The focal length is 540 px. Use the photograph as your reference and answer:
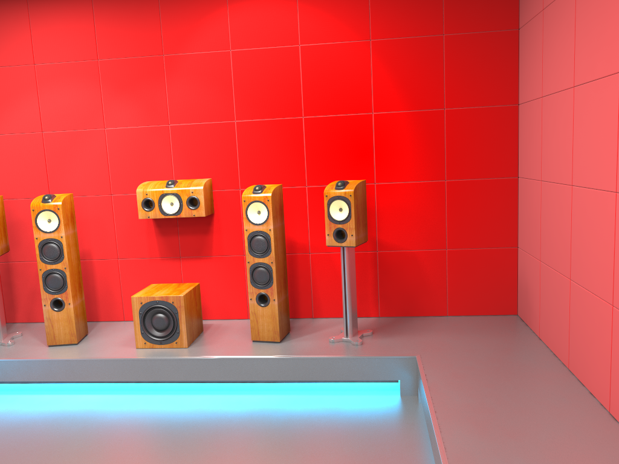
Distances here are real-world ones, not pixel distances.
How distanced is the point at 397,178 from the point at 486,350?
4.37 feet

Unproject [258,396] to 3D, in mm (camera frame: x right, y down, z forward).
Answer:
(-319, 1028, 3347)

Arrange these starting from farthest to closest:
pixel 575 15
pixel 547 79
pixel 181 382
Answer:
pixel 181 382 > pixel 547 79 > pixel 575 15

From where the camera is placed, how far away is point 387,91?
12.4ft

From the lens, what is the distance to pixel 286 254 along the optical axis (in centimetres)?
402

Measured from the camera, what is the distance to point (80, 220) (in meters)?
4.15

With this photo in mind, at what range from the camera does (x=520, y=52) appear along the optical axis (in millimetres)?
3607

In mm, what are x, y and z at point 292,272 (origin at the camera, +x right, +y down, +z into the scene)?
(-125, 302, 4034)

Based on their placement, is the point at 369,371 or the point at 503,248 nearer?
the point at 369,371

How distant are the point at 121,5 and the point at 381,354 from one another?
3.06 m

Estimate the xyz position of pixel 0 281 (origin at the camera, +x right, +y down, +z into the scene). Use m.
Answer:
(-2.48, 0.40, 4.30)

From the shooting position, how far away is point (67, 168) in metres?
4.10

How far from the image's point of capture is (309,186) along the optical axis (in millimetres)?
3929

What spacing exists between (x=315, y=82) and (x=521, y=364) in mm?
2291

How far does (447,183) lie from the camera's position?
150 inches

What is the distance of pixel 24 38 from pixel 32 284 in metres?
1.89

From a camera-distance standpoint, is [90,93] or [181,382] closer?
[181,382]

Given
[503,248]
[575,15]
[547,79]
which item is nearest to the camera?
[575,15]

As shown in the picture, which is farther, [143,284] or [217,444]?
[143,284]

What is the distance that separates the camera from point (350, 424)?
2945 millimetres

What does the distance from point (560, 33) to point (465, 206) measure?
132cm

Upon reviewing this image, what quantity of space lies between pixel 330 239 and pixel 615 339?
5.51 ft

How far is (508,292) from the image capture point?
3887 mm
